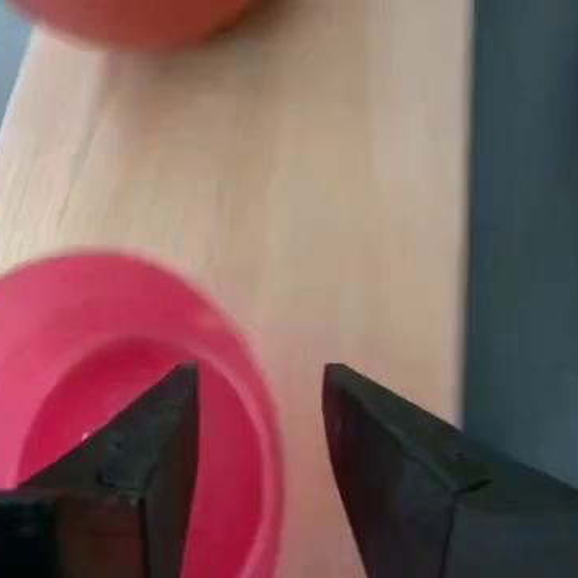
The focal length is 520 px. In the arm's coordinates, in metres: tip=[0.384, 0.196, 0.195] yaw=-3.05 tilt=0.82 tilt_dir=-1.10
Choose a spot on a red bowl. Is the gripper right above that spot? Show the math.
Red bowl: at (69, 336)
Spot straight below the gripper: (310, 418)
Offset right in the image ≈ -0.072 m
Offset up in the image ≈ 0.028 m
Image right, in the arm's axes = (cos(yaw), sin(yaw)) = (cos(-3.05), sin(-3.05)) = (-0.996, -0.091)
Image up, in the arm's axes = (-sin(yaw), cos(yaw)) = (0.091, -0.996)
Move = offset right × image right + offset up × image up = -0.072 × (-0.996, -0.091) + 0.028 × (0.091, -0.996) = (0.074, -0.021) m
Target = tip + move = (0.384, 0.196) + (0.074, -0.021) = (0.458, 0.175) m
Length of the move = √(0.074² + (-0.021)²) = 0.077 m
Lined up (within 0.02 m)? 0.077 ≥ 0.02, so no
